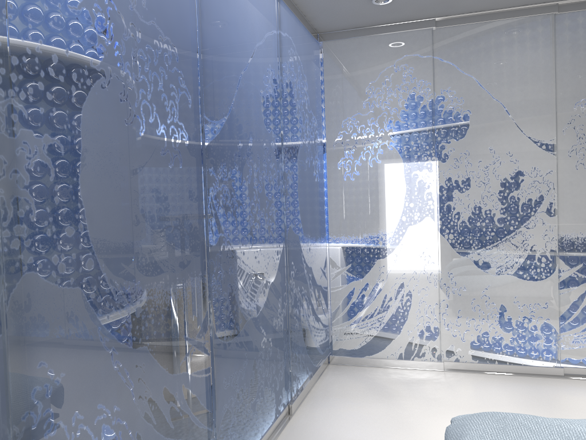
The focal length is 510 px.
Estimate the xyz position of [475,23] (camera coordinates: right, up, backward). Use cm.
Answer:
(138, 149, -385)

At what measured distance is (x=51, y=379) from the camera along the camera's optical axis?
1378mm

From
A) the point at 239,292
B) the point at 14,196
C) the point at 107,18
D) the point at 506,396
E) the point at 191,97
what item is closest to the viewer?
the point at 14,196

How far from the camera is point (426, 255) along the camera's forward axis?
158 inches

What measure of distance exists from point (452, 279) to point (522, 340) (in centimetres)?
67

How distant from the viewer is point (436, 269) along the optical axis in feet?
13.1

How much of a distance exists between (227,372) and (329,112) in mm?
2472

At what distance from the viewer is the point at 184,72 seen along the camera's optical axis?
2.12 m

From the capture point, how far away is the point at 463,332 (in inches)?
156

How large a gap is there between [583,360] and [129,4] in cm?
381

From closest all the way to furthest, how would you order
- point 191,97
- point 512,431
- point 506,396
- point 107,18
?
point 107,18
point 512,431
point 191,97
point 506,396

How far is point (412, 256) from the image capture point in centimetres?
403

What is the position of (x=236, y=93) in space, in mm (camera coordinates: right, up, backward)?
(-287, 643, -2586)

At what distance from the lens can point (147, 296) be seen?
1.82 meters

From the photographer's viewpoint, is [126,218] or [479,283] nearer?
[126,218]

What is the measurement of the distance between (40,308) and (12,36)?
700mm

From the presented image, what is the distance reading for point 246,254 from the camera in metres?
2.67

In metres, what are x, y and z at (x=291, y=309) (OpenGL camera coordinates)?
(-0.01, -0.58, -3.31)

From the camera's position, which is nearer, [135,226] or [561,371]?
[135,226]

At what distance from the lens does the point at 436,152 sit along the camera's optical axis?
13.0ft

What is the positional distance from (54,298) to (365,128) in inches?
123

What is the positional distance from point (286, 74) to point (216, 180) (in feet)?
4.30

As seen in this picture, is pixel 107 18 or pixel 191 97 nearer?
pixel 107 18
